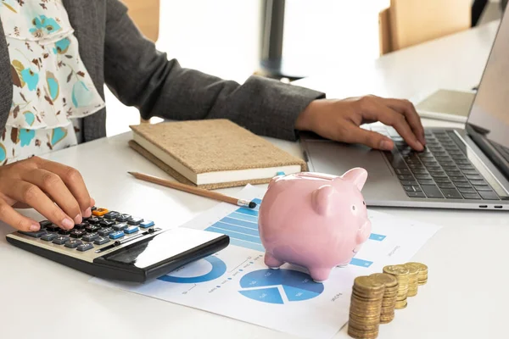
Prompt: What depth does the camera see the black calculator at (x=120, y=246) at? Measure in cm. Format: JSON
Response: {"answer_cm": 95.4}

Prompt: Looking at this photo, is the wooden notebook at (x=212, y=153) farther from the camera than the pink piggy bank at (x=314, y=220)? Format: JSON
Response: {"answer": true}

Prompt: For the log: distance between the wooden pencil at (x=193, y=191) and the wooden notebook at (x=212, y=153)? Measure in cm. Format: JSON
Response: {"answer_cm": 8.2}

Prompt: What is the distance between the camera and the laptop keyboard at (x=437, y=168)? Measure in cm. Format: JSON
Response: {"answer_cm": 123.9}

Prompt: how far between the black calculator at (x=120, y=246) and the pink piggy bank at (x=314, y=220)
Measure in cm. Format: JSON
Response: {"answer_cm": 17.9}

Prompt: What's the camera's distance to the surface at (x=217, y=183)? Measure in cm. Format: JSON
Response: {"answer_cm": 116.1}

Prompt: how far away is the wooden pencil at (x=193, y=191) from the camera in this shot
Measure in cm. Format: JSON
Response: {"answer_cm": 113.9}

Prompt: Camera distance of the surface at (x=217, y=139)? Measure in cm. Format: JSON
Response: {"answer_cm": 126.7}

